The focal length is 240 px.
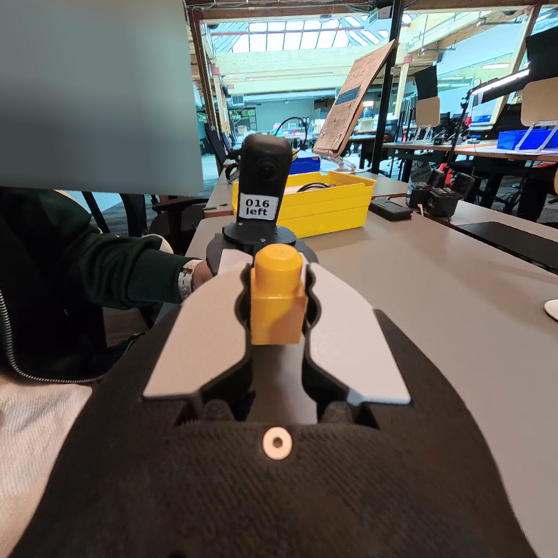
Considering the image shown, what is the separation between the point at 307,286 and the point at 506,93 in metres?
2.418

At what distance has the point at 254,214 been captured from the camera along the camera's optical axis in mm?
254

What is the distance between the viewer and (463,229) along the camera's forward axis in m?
0.517

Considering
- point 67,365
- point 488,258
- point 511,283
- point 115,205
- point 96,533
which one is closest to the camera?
point 96,533

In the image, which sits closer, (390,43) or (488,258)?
(488,258)

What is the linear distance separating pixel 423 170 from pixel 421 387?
12.746 ft

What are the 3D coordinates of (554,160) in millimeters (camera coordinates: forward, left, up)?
(1308, -1513, 650)

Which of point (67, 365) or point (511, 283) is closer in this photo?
point (67, 365)

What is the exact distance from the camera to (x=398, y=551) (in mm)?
38

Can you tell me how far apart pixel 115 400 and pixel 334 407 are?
5.6 centimetres

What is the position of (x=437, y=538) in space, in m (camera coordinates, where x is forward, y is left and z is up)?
(0.039, -0.026, -0.043)

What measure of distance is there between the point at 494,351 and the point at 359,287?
0.540 ft

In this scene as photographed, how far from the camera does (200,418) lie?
0.066 metres

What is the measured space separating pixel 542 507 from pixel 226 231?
0.293 metres

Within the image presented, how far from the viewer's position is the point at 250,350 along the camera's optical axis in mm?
77

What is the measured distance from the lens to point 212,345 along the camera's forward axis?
3.06 inches

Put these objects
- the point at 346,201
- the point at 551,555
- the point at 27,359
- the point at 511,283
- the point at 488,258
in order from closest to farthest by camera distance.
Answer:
the point at 551,555 < the point at 27,359 < the point at 511,283 < the point at 488,258 < the point at 346,201

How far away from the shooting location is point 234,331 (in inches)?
3.28

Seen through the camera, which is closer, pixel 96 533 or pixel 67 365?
pixel 96 533

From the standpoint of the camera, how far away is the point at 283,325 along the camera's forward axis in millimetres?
138

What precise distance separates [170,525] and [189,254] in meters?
0.505

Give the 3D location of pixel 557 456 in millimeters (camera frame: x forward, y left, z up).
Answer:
(168, -195, -124)

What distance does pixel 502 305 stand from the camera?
30.4cm
